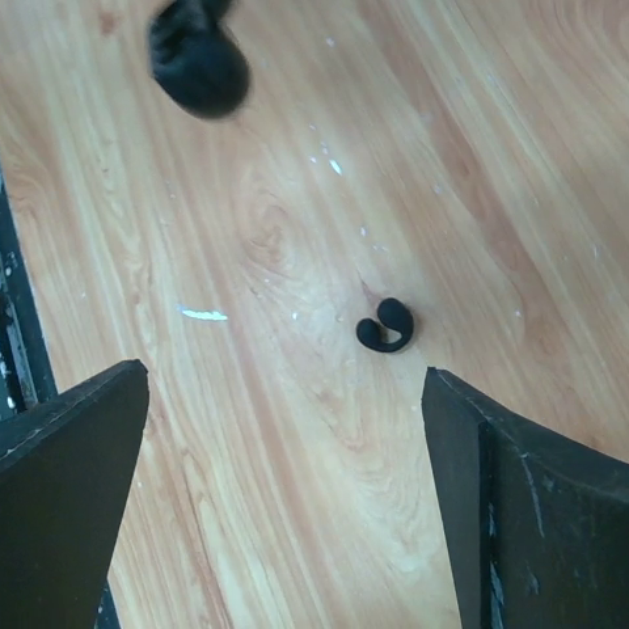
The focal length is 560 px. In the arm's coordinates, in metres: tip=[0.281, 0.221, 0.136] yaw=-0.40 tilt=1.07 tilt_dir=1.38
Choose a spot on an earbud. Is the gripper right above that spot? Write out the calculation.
Earbud: at (385, 326)
Where the gripper would land: (388, 388)
Offset right in the image ≈ 0.000 m
Offset up in the image ≈ 0.028 m
Image right, in the arm's axes = (cos(yaw), sin(yaw)) = (cos(-0.40), sin(-0.40)) = (0.921, -0.389)
Image up, in the arm's axes = (-sin(yaw), cos(yaw)) = (0.389, 0.921)
Move = offset right × image right + offset up × image up = 0.000 × (0.921, -0.389) + 0.028 × (0.389, 0.921) = (0.011, 0.026) m
Goal = tip + move = (0.281, 0.221) + (0.011, 0.026) = (0.292, 0.247) m
Distance to move = √(0.011² + 0.026²) = 0.028 m
Lined up (within 0.02 m)? 0.028 ≥ 0.02, so no
